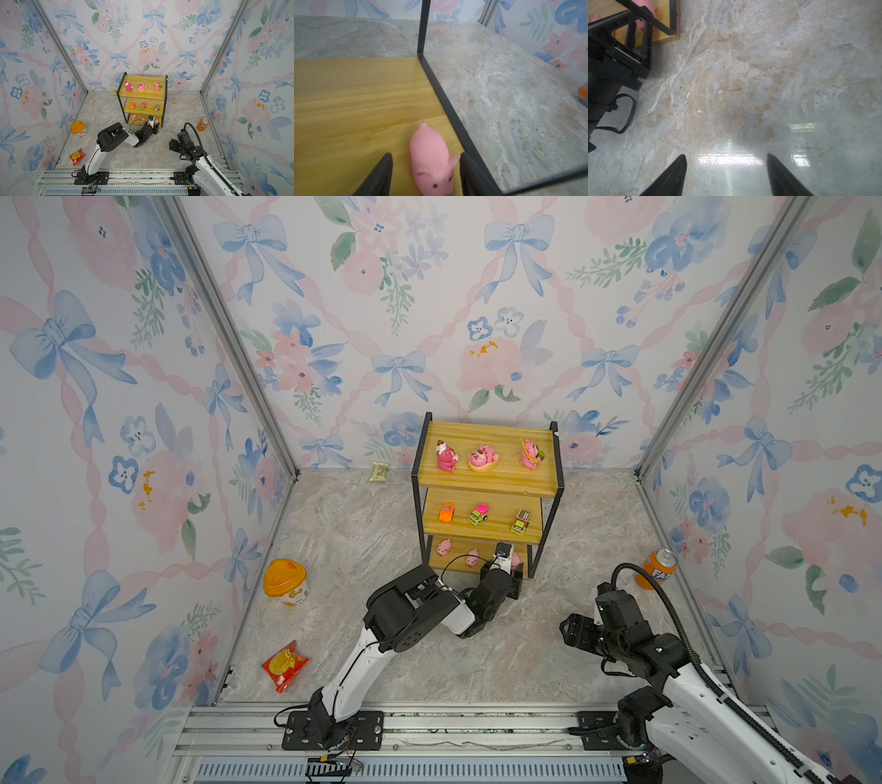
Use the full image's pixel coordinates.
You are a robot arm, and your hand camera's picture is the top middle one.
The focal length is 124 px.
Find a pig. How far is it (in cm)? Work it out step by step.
Pixel: (432, 166)
Opposite edges: (411, 159), (459, 159)
Apparent size = 459 - 411 = 48 px
True size ≈ 3.5 cm
Distance from the camera = focal length * true size / apparent size = 124 * 3.5 / 48 = 9.0 cm
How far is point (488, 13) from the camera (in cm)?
52.6
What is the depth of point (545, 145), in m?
0.16
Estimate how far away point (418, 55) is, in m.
0.22
